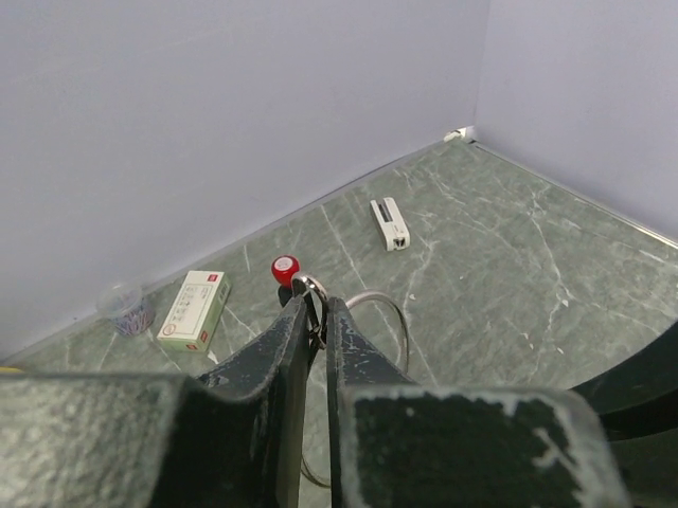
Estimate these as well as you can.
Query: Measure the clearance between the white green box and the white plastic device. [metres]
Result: 0.230 meters
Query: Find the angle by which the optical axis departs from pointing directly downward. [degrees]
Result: 45°
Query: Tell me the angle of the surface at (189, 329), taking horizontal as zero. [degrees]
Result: 4°
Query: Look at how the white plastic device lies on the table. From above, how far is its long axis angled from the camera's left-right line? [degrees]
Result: 79°
